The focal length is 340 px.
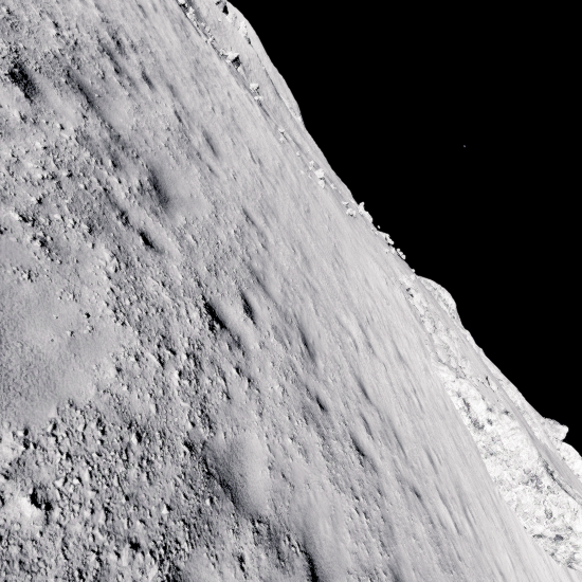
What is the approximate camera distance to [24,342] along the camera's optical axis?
260 centimetres

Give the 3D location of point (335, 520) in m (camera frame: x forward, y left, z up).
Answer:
(4.79, -0.65, -3.27)

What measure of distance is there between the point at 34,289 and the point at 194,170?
16.4ft

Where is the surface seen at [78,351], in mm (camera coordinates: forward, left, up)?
(2925, 1778, -513)

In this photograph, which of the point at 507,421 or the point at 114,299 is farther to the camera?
the point at 507,421

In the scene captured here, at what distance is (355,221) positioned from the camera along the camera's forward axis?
22.0 metres

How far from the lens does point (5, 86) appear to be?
12.8 ft

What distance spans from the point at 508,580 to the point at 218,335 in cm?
1305

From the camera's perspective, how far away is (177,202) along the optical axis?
5863 millimetres

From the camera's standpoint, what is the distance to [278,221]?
10.5 meters

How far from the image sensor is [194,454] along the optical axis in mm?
3375

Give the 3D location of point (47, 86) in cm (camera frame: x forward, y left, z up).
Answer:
(456, 316, 266)

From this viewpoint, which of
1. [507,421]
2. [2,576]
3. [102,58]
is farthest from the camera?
[507,421]

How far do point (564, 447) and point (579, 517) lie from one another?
2565cm

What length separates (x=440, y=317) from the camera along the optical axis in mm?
22989

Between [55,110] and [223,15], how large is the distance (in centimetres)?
9660

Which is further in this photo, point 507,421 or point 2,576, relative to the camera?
point 507,421

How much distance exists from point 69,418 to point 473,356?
93.2 feet

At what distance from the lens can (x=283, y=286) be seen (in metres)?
7.95

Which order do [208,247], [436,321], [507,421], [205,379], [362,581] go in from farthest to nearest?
1. [436,321]
2. [507,421]
3. [208,247]
4. [362,581]
5. [205,379]

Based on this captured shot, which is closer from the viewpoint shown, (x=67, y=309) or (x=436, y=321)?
(x=67, y=309)

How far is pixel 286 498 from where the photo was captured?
4.15m

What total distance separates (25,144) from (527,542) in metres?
21.0
